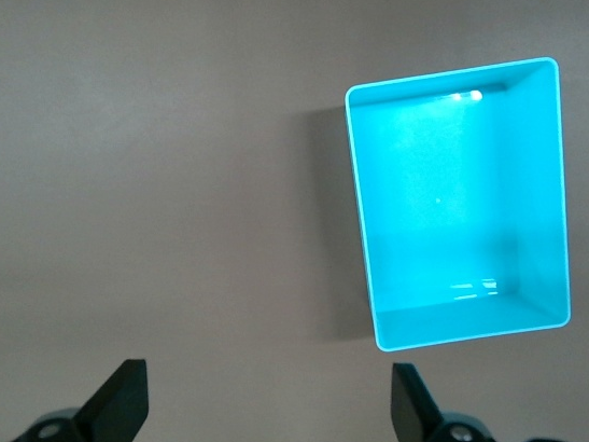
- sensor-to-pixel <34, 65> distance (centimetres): 56.5
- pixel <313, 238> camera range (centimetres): 59.6
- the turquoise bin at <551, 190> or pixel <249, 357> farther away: pixel <249, 357>
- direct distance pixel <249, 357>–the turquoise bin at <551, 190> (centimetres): 47.2
